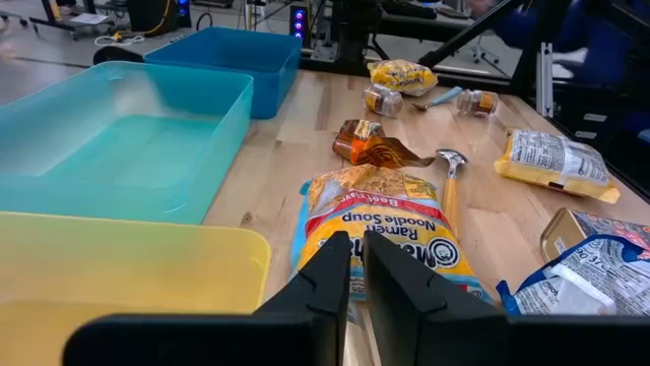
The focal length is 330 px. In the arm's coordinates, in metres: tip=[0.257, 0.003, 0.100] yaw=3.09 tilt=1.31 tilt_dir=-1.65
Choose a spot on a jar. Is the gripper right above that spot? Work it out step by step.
Jar: pixel (382, 100)
Spot straight below the gripper: below the picture
Offset right in the picture ≈ 0.082 m
Offset up in the picture ≈ 0.418 m
Picture right, in the arm's axes = (cos(yaw), sin(yaw)) = (cos(3.09), sin(3.09)) = (-0.999, 0.052)
Picture up, in the arm's axes = (-sin(yaw), cos(yaw)) = (-0.052, -0.999)
Move = offset right · picture right + offset up · picture up = 0.082 · (-0.999, 0.052) + 0.418 · (-0.052, -0.999) = (-0.104, -0.413) m
New position = tip + move = (0.257, 0.003) + (-0.104, -0.413) = (0.153, -0.410) m
Distance to move = √((-0.104)² + (-0.413)²) = 0.426 m
Lined up (within 0.02 m)? 0.426 ≥ 0.02, so no
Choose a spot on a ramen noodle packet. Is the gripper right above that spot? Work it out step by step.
Ramen noodle packet: pixel (551, 162)
Spot straight below the gripper: below the picture
Offset right in the picture ≈ 0.253 m
Offset up in the picture ≈ 0.242 m
Picture right, in the arm's axes = (cos(yaw), sin(yaw)) = (cos(3.09), sin(3.09)) = (-0.999, 0.052)
Picture up, in the arm's axes = (-sin(yaw), cos(yaw)) = (-0.052, -0.999)
Move = offset right · picture right + offset up · picture up = 0.253 · (-0.999, 0.052) + 0.242 · (-0.052, -0.999) = (-0.265, -0.229) m
New position = tip + move = (0.257, 0.003) + (-0.265, -0.229) = (-0.008, -0.226) m
Distance to move = √((-0.265)² + (-0.229)²) = 0.350 m
Lined up (within 0.02 m)? 0.350 ≥ 0.02, so no
